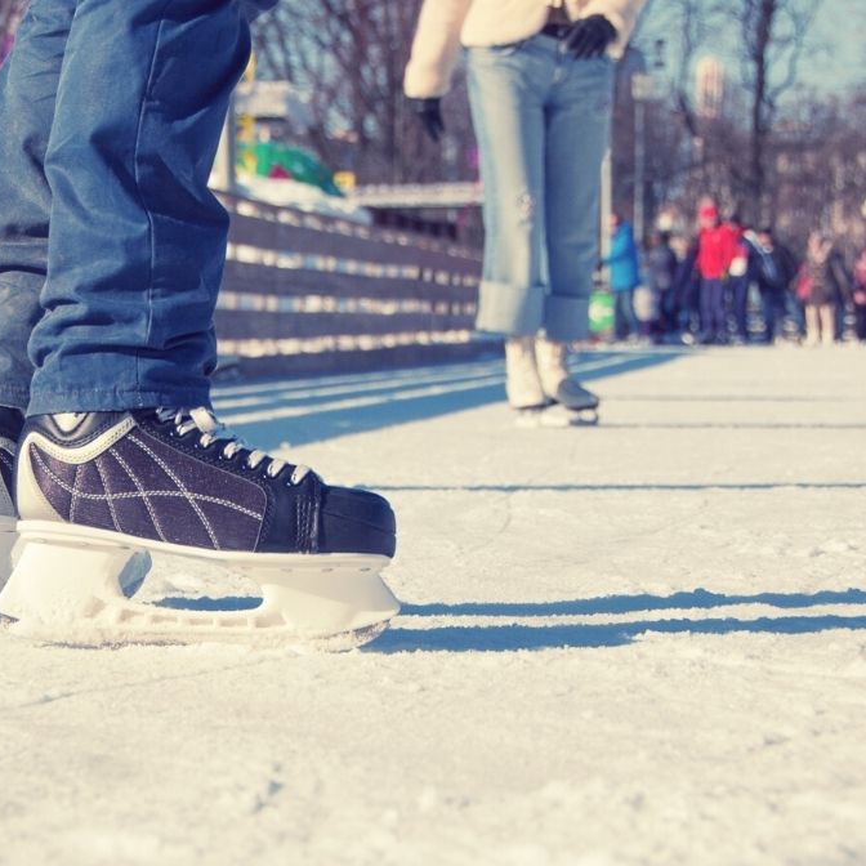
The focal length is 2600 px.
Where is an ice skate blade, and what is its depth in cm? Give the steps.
Pixel: (105, 615)
Endpoints: (8, 588), (398, 607)
Size in pixels = sqrt((398 - 8)^2 + (607 - 588)^2) = 390 px
True size ≈ 29.1 cm
Depth = focal length * true size / size in pixels = 2600 * 29.1 / 390 = 194.0 cm
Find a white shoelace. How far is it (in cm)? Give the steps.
Pixel: (228, 436)
Endpoints: (157, 409), (302, 478)
Size in pixels = sqrt((302 - 157)^2 + (478 - 409)^2) = 161 px
True size ≈ 12.2 cm
Depth = focal length * true size / size in pixels = 2600 * 12.2 / 161 = 197.0 cm
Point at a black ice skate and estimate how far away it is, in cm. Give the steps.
Pixel: (195, 521)
Endpoints: (17, 501), (384, 563)
Size in pixels = sqrt((384 - 17)^2 + (563 - 501)^2) = 372 px
True size ≈ 27.9 cm
Depth = focal length * true size / size in pixels = 2600 * 27.9 / 372 = 195.0 cm
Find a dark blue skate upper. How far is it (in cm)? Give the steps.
Pixel: (201, 492)
Endpoints: (31, 456), (394, 534)
Size in pixels = sqrt((394 - 31)^2 + (534 - 456)^2) = 371 px
True size ≈ 27.9 cm
Depth = focal length * true size / size in pixels = 2600 * 27.9 / 371 = 195.5 cm
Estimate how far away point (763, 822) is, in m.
1.479
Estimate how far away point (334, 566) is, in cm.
192.0
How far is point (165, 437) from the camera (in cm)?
196.2
